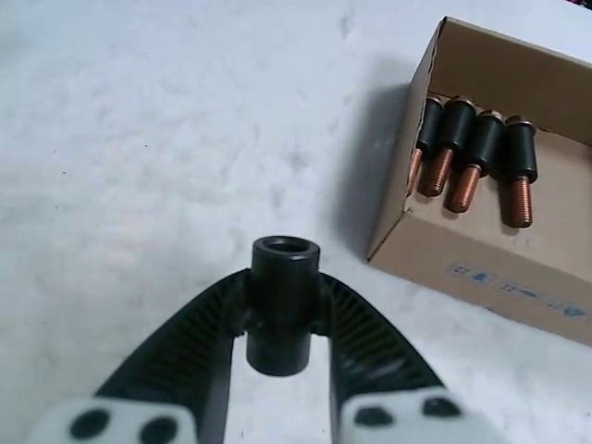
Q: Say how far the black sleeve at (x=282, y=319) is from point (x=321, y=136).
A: roughly 154 mm
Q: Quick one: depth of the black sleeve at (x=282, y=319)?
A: roughly 123 mm
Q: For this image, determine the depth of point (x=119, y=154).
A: roughly 227 mm
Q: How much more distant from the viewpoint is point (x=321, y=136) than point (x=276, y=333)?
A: roughly 129 mm
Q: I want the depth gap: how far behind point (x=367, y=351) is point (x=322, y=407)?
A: roughly 80 mm
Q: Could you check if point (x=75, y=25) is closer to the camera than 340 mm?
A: yep
